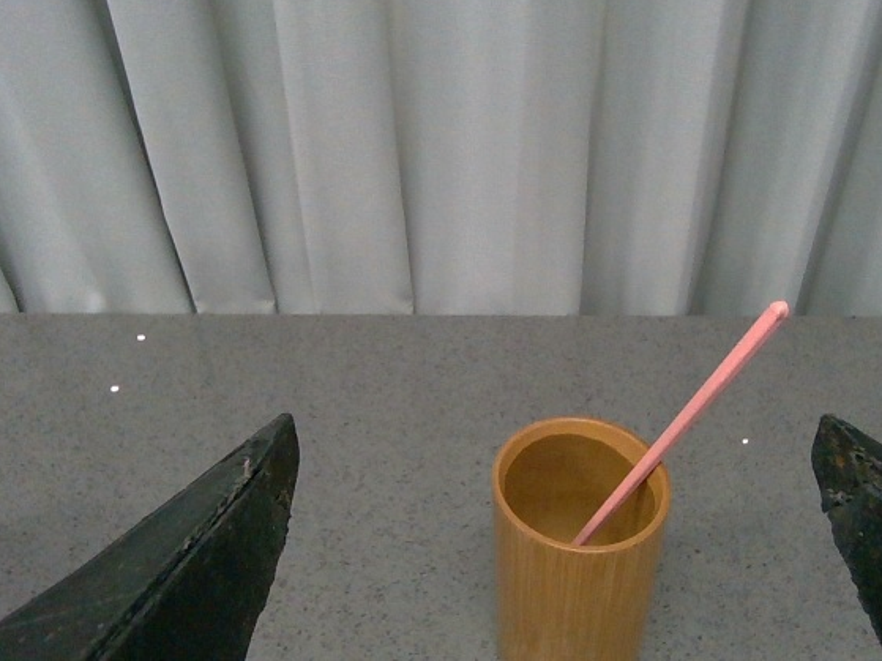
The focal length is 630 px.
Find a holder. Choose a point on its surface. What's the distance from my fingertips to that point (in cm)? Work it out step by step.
Where the fingertips would meet: pixel (540, 431), depth ≈ 10.0 cm
Holder: pixel (573, 598), depth ≈ 26.7 cm
Ahead = object depth − fingertip depth = 26.7 − 10.0 = 16.7 cm
Right of the fingertips ≈ 2.7 cm
Down from the fingertips ≈ 10.9 cm
Straight-line distance = √(ahead² + right² + down²) = √(16.7² + 2.7² + 10.9²) = 20.1 cm
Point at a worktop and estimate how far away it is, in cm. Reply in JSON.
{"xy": [302, 376], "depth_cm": 55.1}
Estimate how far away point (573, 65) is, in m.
0.521
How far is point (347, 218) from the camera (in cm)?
57.9
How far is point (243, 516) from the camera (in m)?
0.081
